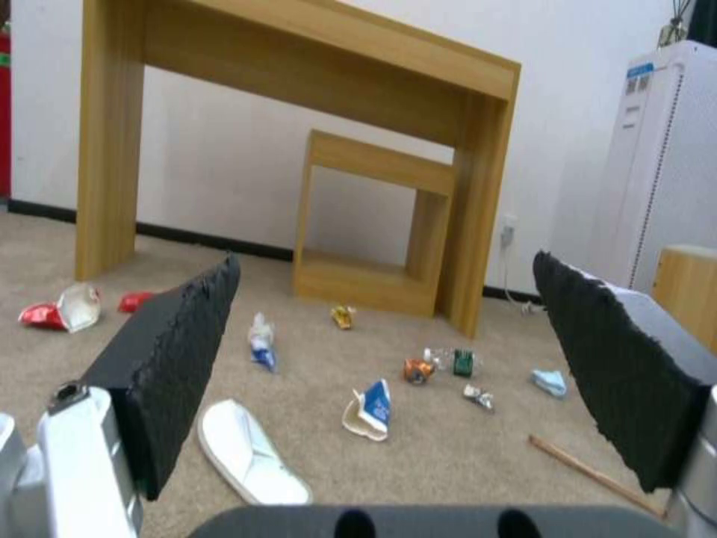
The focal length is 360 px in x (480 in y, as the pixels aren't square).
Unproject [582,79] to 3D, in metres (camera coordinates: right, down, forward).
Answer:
(1.247, -0.796, 1.989)

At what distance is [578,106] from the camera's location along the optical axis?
2.008 m

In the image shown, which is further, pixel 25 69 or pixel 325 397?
pixel 25 69

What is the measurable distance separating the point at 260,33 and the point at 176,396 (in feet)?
4.926

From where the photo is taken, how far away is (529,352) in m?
1.387

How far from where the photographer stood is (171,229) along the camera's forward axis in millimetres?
1681

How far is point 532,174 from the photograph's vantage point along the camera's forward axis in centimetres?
202.3

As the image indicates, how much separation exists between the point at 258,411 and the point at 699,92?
190.1cm

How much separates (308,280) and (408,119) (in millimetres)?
684

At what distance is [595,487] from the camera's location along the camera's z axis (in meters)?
0.735

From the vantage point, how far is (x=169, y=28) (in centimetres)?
131.7

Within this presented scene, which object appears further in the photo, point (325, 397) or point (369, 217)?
point (369, 217)

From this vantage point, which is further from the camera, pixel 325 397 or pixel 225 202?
pixel 225 202

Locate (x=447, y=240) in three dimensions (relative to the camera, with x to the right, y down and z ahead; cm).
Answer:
(38.9, -9.4, 159.2)

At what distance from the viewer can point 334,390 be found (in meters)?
0.856

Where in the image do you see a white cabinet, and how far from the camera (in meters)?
[658, 150], 1.483 meters

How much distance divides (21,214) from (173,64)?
0.886m

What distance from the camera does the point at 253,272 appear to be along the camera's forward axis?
60.66 inches
